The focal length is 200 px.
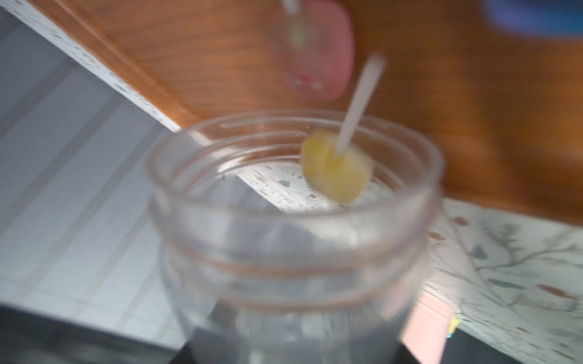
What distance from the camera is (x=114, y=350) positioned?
0.292 metres

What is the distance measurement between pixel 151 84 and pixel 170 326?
0.348m

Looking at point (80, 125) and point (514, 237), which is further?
point (80, 125)

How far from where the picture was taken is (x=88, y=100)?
0.877ft

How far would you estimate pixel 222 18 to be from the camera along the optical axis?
6.0 cm

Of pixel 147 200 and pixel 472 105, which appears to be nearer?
pixel 472 105

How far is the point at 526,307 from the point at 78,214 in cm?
45.9

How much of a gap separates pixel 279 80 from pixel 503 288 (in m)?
0.184

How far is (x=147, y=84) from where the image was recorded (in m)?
0.148

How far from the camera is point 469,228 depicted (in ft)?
0.314

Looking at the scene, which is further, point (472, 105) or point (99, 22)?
point (99, 22)

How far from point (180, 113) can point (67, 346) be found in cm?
34.1

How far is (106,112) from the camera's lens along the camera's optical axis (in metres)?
0.277

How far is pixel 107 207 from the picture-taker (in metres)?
0.282

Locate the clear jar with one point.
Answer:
(293, 227)

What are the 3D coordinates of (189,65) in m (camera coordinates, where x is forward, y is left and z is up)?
(0.098, 0.049, 0.052)

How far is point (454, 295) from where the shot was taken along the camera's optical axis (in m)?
0.221

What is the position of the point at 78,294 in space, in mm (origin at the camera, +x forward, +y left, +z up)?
(270, 283, -140)
